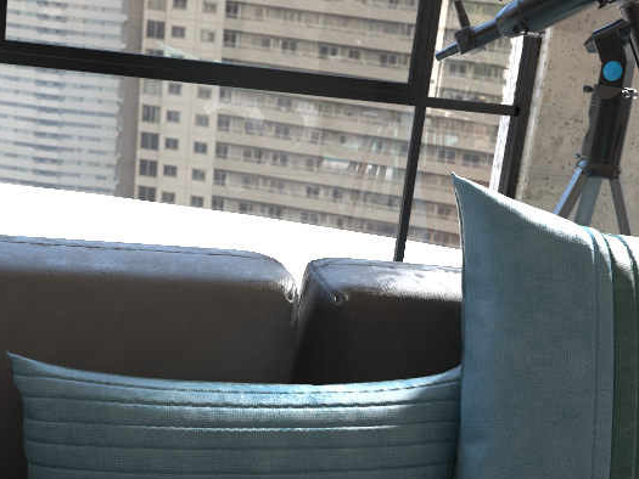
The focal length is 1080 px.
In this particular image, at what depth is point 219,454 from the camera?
1161mm

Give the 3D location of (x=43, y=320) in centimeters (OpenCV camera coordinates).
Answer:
(-32, 9, 125)

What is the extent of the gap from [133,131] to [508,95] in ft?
3.45

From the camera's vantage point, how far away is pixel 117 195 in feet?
9.31

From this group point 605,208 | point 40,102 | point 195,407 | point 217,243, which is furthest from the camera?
point 605,208

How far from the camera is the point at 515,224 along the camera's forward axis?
1.29m

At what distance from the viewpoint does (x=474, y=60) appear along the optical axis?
3.01 meters

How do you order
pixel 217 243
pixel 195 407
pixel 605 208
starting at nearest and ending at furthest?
pixel 195 407 < pixel 217 243 < pixel 605 208

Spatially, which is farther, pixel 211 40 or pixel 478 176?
pixel 478 176

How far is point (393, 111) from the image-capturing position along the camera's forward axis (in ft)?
9.78

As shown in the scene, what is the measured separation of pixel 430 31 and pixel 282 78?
0.43 meters

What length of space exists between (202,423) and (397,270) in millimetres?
412

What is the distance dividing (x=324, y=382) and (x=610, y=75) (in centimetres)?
127

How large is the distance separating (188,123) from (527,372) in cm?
178

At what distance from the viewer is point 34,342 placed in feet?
4.08

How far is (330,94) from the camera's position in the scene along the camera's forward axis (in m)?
2.91

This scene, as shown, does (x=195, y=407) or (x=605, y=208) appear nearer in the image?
(x=195, y=407)

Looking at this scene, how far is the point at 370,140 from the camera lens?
2982 millimetres

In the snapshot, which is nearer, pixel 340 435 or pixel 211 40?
pixel 340 435

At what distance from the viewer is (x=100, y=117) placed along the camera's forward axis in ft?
9.12

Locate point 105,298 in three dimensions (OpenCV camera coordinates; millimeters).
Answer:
(-254, 70, 1275)

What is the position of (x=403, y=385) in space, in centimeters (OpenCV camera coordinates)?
(10, 18, 129)

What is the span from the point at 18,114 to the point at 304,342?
1564 millimetres
